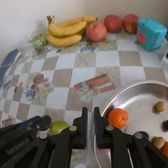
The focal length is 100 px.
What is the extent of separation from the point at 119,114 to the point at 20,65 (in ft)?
1.515

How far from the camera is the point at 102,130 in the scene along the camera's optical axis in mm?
74

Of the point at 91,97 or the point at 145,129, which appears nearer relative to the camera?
the point at 145,129

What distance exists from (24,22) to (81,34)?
1.220 ft

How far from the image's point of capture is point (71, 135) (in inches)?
2.69

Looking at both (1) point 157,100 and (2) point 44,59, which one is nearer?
(1) point 157,100

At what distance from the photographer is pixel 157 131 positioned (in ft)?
0.449

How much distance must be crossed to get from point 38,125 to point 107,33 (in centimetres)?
35.9

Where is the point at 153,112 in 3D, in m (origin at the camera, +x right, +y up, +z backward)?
(0.152, -0.062, -0.159)

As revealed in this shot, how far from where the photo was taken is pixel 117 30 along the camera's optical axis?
29.1 centimetres

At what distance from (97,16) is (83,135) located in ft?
1.416

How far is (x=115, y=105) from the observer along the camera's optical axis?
0.176 metres

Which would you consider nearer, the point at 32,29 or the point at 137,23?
the point at 137,23

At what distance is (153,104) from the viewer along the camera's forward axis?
6.52 inches

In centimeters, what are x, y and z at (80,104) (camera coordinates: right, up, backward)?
(-0.8, -4.7, -21.9)

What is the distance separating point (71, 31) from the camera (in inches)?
11.59

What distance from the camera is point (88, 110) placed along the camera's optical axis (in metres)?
0.206
